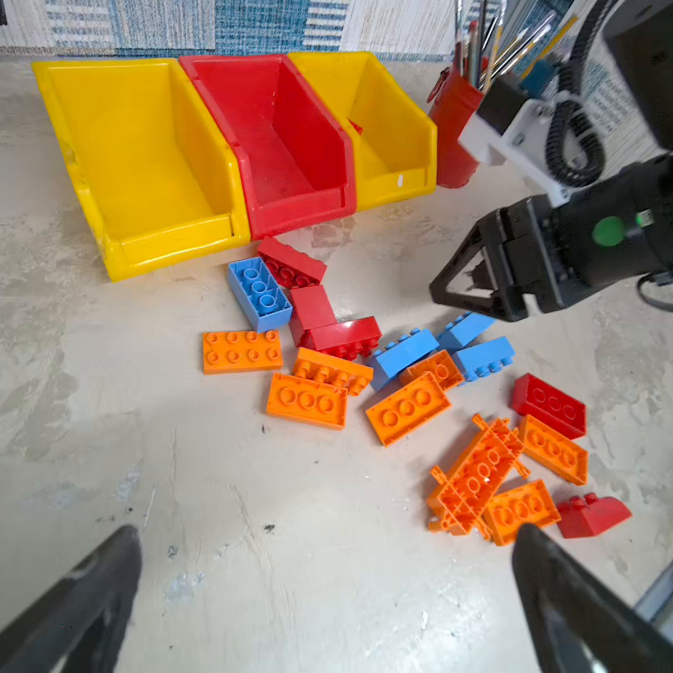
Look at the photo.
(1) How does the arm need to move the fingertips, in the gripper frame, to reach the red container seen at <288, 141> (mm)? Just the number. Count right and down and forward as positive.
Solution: [-38, -67, 432]
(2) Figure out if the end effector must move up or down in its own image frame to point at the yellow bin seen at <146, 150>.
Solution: up
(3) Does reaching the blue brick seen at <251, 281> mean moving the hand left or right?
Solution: left
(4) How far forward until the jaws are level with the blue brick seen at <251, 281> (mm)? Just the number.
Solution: 253
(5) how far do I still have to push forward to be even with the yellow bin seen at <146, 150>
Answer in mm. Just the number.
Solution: 374
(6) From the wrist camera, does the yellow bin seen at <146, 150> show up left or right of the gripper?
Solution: left
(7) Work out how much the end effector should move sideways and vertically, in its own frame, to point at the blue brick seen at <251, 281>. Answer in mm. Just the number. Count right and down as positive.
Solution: [-61, 30]
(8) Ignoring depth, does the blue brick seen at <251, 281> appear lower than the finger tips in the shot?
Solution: no
